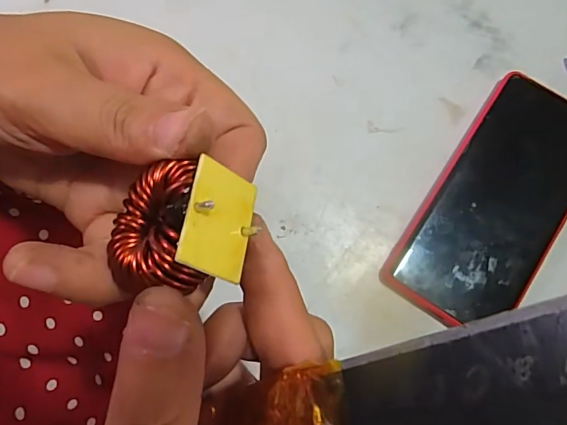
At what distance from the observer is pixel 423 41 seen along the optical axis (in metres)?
0.311

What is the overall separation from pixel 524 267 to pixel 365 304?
0.321ft

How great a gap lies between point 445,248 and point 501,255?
0.033 metres

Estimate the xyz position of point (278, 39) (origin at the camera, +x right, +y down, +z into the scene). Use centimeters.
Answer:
(-0.4, -12.3, 31.9)

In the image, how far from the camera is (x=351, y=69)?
30.6 centimetres

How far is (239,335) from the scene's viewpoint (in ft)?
0.408

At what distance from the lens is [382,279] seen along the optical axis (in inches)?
10.80

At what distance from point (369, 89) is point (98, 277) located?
0.235 m

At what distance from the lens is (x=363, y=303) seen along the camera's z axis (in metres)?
0.273

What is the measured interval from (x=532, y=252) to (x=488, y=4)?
0.577 feet

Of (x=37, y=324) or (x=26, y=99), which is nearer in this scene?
(x=26, y=99)

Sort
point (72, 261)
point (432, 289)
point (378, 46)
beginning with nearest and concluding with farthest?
1. point (72, 261)
2. point (432, 289)
3. point (378, 46)

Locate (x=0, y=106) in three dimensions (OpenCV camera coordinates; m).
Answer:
(-0.080, -0.030, 0.124)

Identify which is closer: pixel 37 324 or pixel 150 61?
pixel 150 61

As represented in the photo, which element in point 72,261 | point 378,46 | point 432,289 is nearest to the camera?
point 72,261

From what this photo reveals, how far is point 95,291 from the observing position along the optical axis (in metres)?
0.118

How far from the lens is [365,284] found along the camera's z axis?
0.275 metres

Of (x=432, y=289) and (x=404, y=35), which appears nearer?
(x=432, y=289)

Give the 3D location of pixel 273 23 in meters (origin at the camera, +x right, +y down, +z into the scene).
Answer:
(-0.007, -0.136, 0.321)

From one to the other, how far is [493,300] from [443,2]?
20.7cm

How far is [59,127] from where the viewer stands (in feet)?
0.402

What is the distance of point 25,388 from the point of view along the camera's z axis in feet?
0.944

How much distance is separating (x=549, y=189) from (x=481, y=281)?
7.4cm
